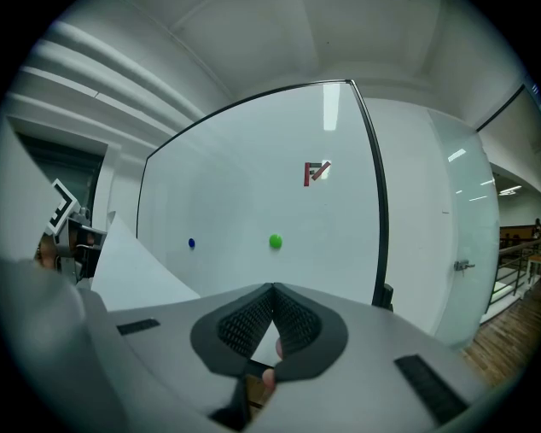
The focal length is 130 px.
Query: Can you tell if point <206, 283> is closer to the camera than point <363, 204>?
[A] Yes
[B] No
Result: B
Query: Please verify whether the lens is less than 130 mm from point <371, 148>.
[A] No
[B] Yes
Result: A
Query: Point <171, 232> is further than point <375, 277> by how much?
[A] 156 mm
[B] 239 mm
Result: B
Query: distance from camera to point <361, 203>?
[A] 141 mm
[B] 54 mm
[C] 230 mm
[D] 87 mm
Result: C
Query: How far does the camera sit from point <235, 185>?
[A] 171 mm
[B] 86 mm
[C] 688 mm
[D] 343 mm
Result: D
